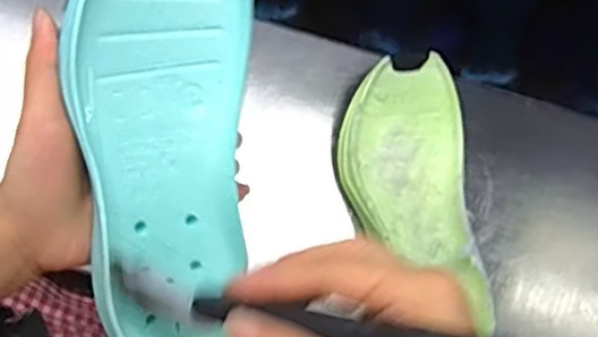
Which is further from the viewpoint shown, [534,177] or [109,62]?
[534,177]

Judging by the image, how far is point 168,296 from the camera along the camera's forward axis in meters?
0.30

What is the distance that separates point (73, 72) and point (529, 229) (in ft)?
1.29

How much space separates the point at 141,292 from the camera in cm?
30.3

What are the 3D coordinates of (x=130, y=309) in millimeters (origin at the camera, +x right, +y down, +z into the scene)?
(-83, 70, 334)

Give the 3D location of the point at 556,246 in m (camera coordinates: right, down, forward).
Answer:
(0.191, 0.059, 0.572)

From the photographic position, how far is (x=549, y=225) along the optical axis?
0.57 meters

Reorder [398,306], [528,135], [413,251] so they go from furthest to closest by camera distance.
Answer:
[528,135] > [413,251] > [398,306]

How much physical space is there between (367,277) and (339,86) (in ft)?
1.11

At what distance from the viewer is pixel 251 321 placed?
261 millimetres

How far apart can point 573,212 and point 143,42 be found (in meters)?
0.40

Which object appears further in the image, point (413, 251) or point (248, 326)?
point (413, 251)

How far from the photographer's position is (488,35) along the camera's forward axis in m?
0.66

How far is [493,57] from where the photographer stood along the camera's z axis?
0.66 metres

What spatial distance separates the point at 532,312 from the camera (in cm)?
55.6

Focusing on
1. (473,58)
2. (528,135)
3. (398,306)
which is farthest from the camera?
(473,58)

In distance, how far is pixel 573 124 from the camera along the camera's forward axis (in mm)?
601

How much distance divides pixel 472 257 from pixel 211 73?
0.26m

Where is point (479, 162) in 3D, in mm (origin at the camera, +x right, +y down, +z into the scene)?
(136, -5, 574)

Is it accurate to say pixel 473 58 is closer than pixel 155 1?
No

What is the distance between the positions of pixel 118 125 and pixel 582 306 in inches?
15.81

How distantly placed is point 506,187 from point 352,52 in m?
0.16

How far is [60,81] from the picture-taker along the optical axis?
302 millimetres
